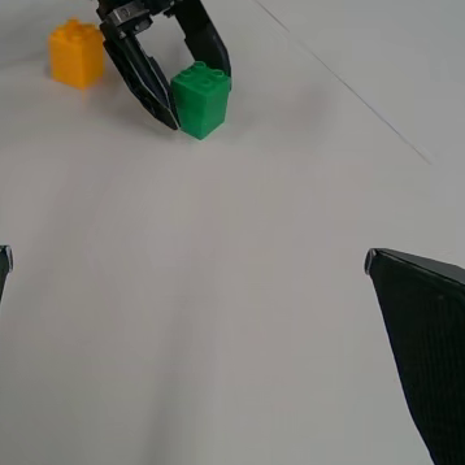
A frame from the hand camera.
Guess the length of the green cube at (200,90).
5.1 cm

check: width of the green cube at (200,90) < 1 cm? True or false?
false

